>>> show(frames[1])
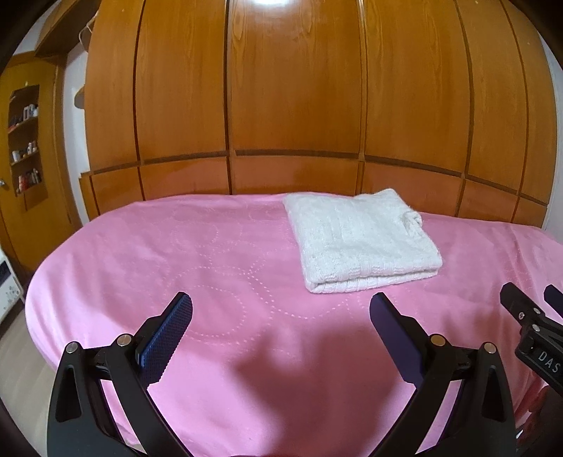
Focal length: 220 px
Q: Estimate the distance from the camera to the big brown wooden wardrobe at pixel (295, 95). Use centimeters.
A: 49.8
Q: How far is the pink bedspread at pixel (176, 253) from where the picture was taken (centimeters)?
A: 35.8
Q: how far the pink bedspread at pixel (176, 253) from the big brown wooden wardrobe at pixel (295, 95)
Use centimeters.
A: 49.0
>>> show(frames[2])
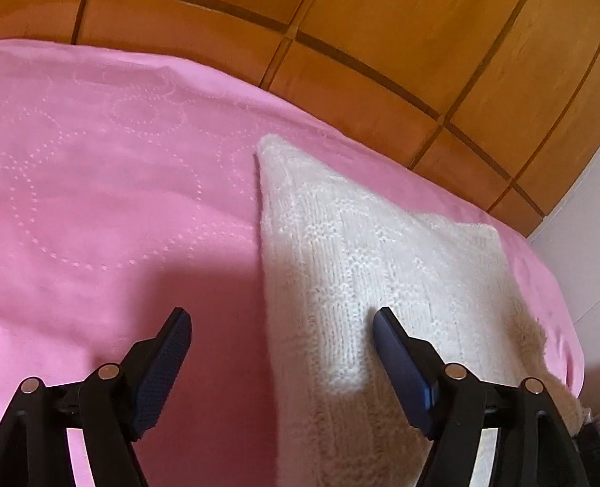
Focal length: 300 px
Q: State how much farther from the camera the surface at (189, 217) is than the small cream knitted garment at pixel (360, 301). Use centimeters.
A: 8.0
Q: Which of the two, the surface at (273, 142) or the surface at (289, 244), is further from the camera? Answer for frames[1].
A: surface at (273, 142)
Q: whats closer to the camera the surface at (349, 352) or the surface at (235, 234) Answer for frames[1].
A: surface at (349, 352)
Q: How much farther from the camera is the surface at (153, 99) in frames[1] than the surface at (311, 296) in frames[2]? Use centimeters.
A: 37.6
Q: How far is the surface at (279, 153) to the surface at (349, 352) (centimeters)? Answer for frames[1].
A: 53.7
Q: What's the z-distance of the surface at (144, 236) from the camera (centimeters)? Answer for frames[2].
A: 18.0
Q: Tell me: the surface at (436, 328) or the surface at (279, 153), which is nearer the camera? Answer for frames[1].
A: surface at (436, 328)
